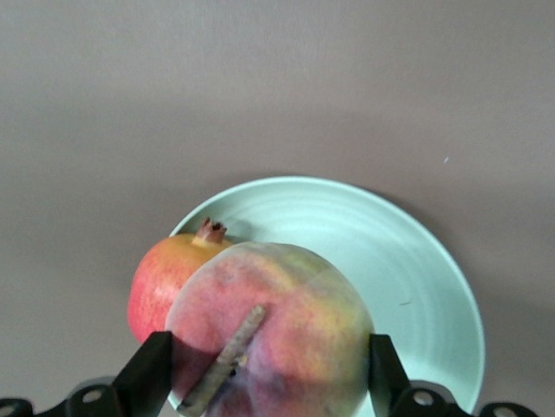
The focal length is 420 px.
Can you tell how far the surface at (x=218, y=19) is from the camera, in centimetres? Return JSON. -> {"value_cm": 26.7}
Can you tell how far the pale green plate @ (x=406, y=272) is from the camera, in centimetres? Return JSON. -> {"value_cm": 26.3}
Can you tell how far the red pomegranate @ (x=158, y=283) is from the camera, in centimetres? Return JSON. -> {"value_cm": 24.2}
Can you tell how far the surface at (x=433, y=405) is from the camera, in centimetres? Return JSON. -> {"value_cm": 10.5}
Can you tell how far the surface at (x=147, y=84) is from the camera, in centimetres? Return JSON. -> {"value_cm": 29.1}
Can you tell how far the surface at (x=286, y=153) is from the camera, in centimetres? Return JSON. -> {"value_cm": 27.5}
